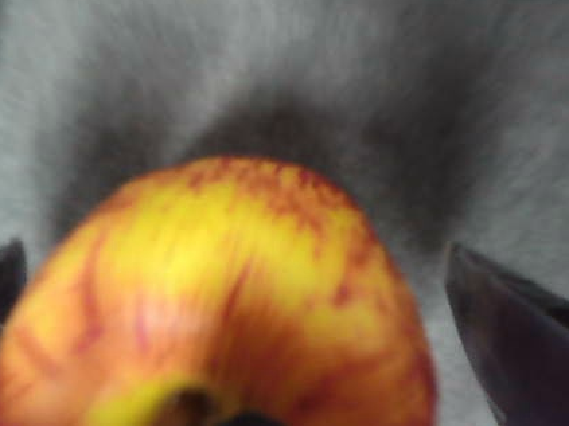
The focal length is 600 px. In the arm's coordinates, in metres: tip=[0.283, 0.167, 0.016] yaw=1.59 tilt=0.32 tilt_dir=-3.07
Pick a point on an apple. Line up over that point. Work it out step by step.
Apple: at (217, 320)
Going straight down, the gripper lands at: (238, 258)
Gap right in the image: about -0.003 m
Gap up in the image: about 0.006 m (measured parallel to the ground, though from here the point appears below the landing spot)
Image right, in the arm's axes = (cos(yaw), sin(yaw)) = (cos(1.59), sin(1.59)) = (-0.019, 1.000)
Image up, in the arm's axes = (-sin(yaw), cos(yaw)) = (-1.000, -0.019)
Move = gap right * image right + gap up * image up = -0.003 * (-0.019, 1.000) + 0.006 * (-1.000, -0.019) = (-0.006, -0.003) m
Target = tip + move = (0.283, 0.167) + (-0.006, -0.003) = (0.277, 0.164) m
Length of the move = sqrt((-0.006)^2 + (-0.003)^2) = 0.007 m
Already lined up (within 0.02 m)? 0.007 < 0.02, so yes
